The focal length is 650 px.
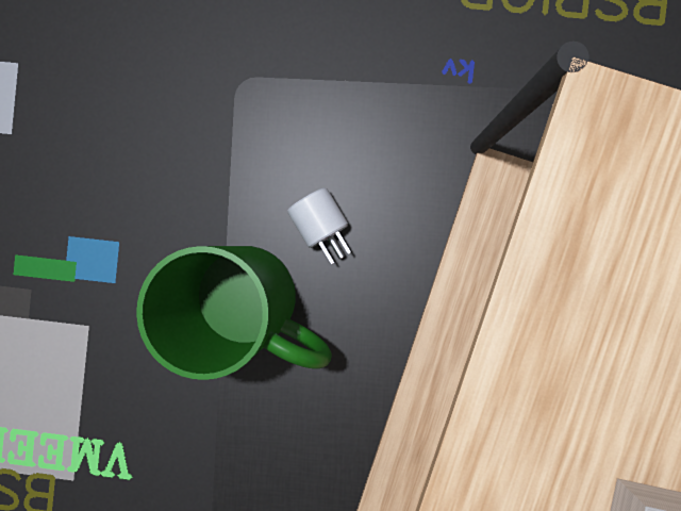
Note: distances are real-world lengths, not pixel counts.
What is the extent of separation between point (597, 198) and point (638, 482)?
101 millimetres

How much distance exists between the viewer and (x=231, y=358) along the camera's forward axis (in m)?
0.380

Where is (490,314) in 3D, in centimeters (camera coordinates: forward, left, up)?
(22.9, -5.3, -2.1)

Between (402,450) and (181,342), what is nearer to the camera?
(181,342)

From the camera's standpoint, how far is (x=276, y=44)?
44.3cm

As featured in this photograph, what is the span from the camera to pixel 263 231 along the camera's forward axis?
1.462ft

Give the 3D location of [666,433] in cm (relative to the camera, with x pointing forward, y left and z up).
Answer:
(22.7, -11.4, -6.2)

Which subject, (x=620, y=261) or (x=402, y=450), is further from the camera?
(x=402, y=450)

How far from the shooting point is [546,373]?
22.9 cm

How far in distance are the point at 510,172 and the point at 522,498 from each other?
248 millimetres

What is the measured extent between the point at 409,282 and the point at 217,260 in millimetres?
132

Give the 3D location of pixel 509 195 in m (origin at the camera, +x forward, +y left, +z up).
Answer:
(0.429, -0.112, 0.040)

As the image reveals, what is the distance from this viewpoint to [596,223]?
0.227m

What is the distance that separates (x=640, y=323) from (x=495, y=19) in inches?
10.89

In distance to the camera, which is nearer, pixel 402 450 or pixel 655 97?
pixel 655 97

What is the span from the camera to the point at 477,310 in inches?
17.00

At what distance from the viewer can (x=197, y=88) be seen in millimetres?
447

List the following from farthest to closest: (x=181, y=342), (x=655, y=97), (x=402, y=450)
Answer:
1. (x=402, y=450)
2. (x=181, y=342)
3. (x=655, y=97)

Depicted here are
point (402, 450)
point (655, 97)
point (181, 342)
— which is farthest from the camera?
point (402, 450)

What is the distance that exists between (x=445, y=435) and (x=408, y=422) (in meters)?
0.210

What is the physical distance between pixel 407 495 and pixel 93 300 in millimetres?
255

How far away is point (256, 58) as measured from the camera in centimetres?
44.4

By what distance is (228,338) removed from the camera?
1.457 feet
